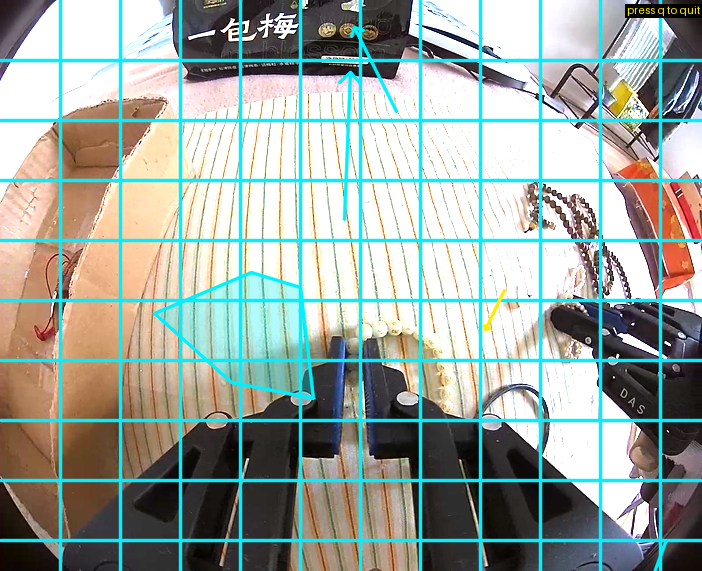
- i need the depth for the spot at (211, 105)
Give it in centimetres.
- 18.1 cm.
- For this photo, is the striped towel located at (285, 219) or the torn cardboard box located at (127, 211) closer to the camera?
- The torn cardboard box.
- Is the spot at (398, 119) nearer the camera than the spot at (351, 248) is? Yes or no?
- No.
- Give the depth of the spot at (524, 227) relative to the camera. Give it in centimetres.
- 17.2 cm.
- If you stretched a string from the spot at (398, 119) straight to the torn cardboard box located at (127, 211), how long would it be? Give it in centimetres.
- 19.9 cm.
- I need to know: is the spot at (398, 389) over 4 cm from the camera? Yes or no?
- Yes.
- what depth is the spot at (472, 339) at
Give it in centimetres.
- 13.7 cm.
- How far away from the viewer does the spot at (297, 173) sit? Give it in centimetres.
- 15.8 cm.
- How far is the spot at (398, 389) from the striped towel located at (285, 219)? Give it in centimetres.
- 10.7 cm.
